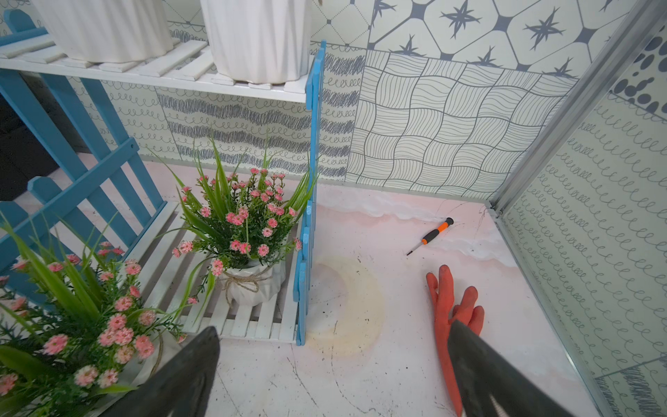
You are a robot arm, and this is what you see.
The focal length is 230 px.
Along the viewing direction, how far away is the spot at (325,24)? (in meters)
Around 0.386 m.
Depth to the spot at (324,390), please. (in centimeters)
The spot at (324,390) sits about 28.9 cm away.
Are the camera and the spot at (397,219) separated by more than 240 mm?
yes
